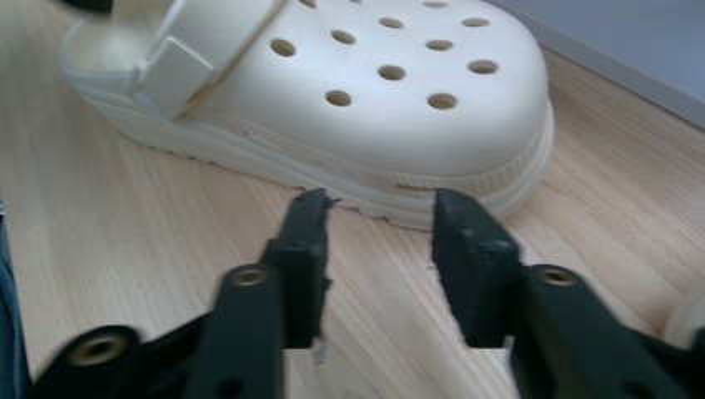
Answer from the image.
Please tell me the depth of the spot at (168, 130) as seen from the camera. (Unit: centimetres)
19.1 centimetres
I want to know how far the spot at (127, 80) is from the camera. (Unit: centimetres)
16.8 centimetres
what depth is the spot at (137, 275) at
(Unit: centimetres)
18.8 centimetres
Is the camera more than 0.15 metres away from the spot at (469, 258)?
No
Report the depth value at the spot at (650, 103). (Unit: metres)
0.177 metres
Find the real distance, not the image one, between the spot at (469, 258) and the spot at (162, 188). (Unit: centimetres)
19.2 centimetres
